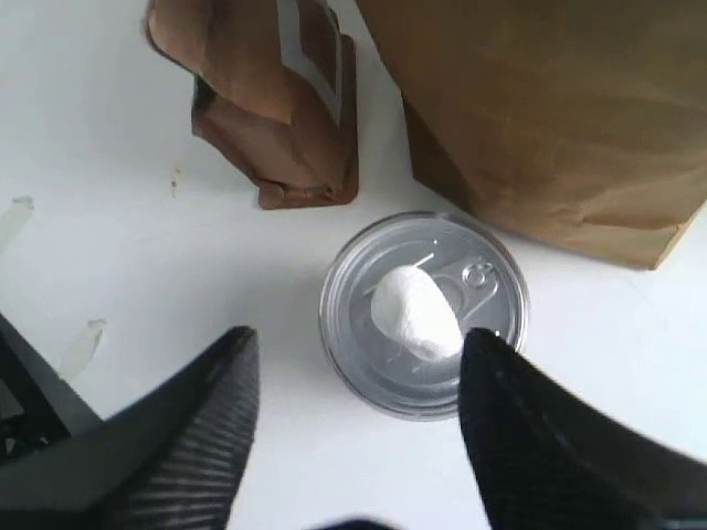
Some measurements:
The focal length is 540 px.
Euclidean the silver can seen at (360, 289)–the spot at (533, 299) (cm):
14
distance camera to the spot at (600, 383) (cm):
28
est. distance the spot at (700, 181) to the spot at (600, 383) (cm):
13
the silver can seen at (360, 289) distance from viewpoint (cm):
20
